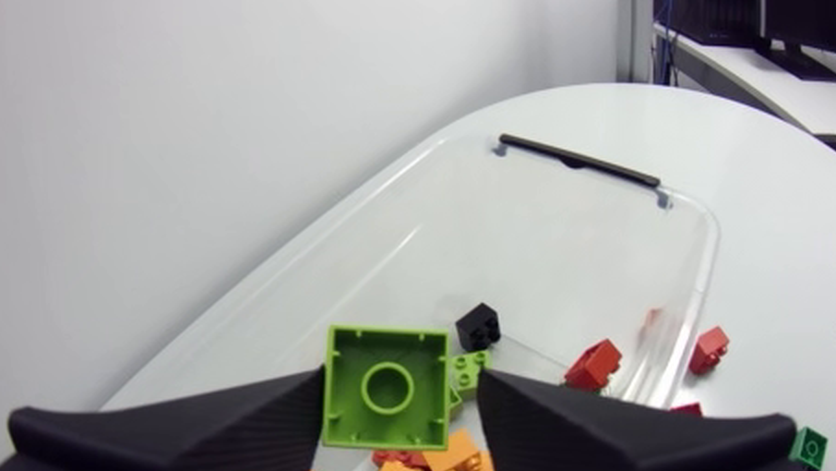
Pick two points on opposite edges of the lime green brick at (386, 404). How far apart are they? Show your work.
Physical size ≈ 3.4 cm
Opposite edges: (384, 447), (391, 329)
Apparent size = sqrt((391 - 384)^2 + (447 - 329)^2) = 118 px
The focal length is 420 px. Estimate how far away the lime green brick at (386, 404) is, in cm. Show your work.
Depth = focal length * physical size / apparent size = 420 * 3.4 / 118 = 12.1 cm
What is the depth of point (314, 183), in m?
0.54
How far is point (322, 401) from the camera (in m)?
0.10
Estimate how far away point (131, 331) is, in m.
0.41
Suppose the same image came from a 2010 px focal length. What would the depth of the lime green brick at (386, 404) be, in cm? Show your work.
Depth = focal length * physical size / apparent size = 2010 * 3.4 / 118 = 57.9 cm
